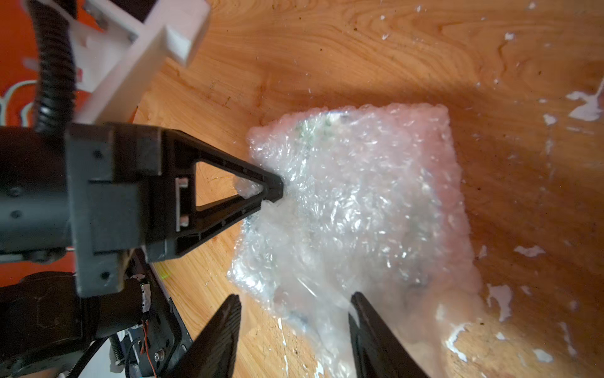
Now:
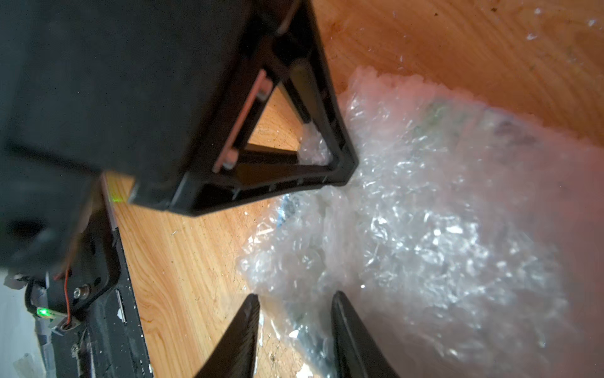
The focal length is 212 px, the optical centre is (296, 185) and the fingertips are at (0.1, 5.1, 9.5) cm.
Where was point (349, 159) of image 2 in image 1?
[270, 182]
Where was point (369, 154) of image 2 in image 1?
[284, 172]
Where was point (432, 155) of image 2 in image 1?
[317, 156]
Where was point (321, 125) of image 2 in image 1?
[238, 174]
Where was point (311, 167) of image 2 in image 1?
[249, 199]
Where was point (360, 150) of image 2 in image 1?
[278, 172]
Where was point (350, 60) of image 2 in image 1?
[278, 107]
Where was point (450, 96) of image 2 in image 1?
[306, 117]
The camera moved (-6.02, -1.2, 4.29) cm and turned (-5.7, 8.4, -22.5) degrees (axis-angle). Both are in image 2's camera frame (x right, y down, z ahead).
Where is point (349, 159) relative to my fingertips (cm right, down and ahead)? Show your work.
Match in image 1: (270, 182)
Lens distortion: small
Without the rotation = (270, 182) rotated by (5.7, -8.4, 22.5) degrees = (246, 145)
Parallax in x = 246 - 349 = -103 px
Pixels from centre = 246 - 296 = -50 px
Depth = (focal length × move right - pixels from centre × move ahead) / parallax = (212 × (-6.02) - (-50) × 4.29) / (-103) = (-1276.24 - (-214.5)) / (-103) = -1061.74 / (-103) = 10.3 cm
Right of the camera = (x - centre x) × depth / focal length = (349 - 296) × 10.3 / 212 = 2.6 cm
Down from the camera = (y - centre y) × depth / focal length = (159 - 185) × 10.3 / 212 = -1.3 cm
Offset = (right, down, depth) - fingertips = (2.6, -1.3, 10.3) - (0.1, 5.1, 9.5) = (2.5, -6.4, 0.8) cm
Between the fingers? no
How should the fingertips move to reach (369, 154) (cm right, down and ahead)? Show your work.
Match in image 1: (284, 172)
Lens distortion: small
Without the rotation = (284, 172) rotated by (5.7, -8.4, 22.5) degrees = (263, 141)
Parallax in x = 263 - 369 = -106 px
Pixels from centre = 263 - 296 = -33 px
Depth = (focal length × move right - pixels from centre × move ahead) / parallax = (212 × (-6.02) - (-33) × 4.29) / (-106) = (-1276.24 - (-141.57)) / (-106) = -1134.67 / (-106) = 10.7 cm
Right of the camera = (x - centre x) × depth / focal length = (369 - 296) × 10.7 / 212 = 3.7 cm
Down from the camera = (y - centre y) × depth / focal length = (154 - 185) × 10.7 / 212 = -1.6 cm
Offset = (right, down, depth) - fingertips = (3.7, -1.6, 10.7) - (0.1, 5.1, 9.5) = (3.6, -6.7, 1.2) cm
Between the fingers? no
